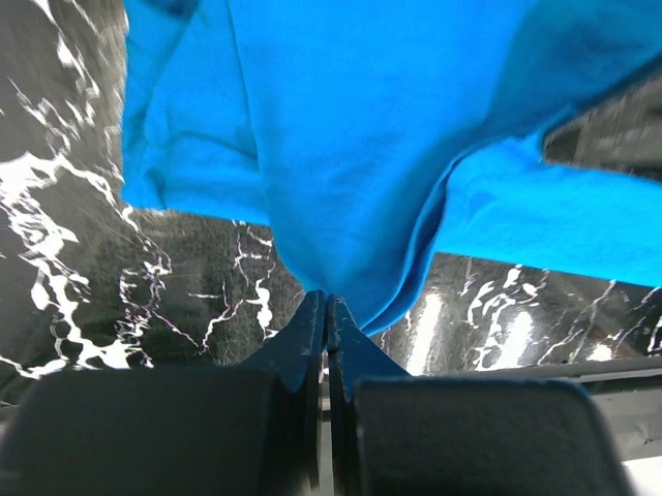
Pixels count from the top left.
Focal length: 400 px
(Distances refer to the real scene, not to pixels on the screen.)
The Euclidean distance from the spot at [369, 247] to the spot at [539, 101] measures 10.0 cm.
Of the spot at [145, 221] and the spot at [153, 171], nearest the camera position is the spot at [153, 171].
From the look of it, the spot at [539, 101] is 17.8 cm from the camera.
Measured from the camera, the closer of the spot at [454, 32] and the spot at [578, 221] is the spot at [454, 32].
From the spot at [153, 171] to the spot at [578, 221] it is 22.9 cm.
